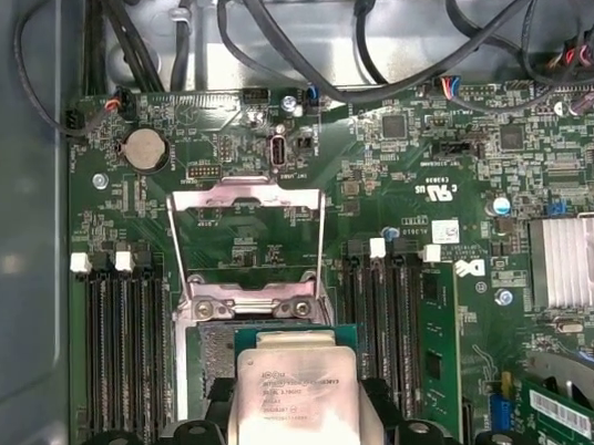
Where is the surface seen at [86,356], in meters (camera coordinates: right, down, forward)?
(-0.100, 0.064, 0.204)

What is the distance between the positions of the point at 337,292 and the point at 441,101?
10.8 cm

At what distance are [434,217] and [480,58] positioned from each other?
9.2 centimetres

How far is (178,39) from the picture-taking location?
0.235 m

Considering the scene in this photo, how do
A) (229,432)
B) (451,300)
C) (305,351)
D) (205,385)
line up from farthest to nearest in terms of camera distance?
(205,385), (451,300), (305,351), (229,432)

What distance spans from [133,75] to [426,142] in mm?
155

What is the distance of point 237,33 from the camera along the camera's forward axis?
0.235 meters

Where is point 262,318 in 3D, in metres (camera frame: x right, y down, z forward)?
(-0.017, 0.045, 0.207)

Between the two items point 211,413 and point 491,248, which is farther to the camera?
point 491,248

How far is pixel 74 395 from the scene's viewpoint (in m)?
0.203

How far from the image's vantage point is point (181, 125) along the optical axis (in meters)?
0.217

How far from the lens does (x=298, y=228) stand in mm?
215

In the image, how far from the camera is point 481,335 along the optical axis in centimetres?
21.4

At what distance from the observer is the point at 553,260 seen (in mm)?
207

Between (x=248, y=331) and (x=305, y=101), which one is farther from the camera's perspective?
(x=305, y=101)

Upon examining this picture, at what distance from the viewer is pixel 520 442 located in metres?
0.106

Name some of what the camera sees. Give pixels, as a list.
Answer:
- cpu cover (244, 188)

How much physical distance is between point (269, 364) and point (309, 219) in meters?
0.080
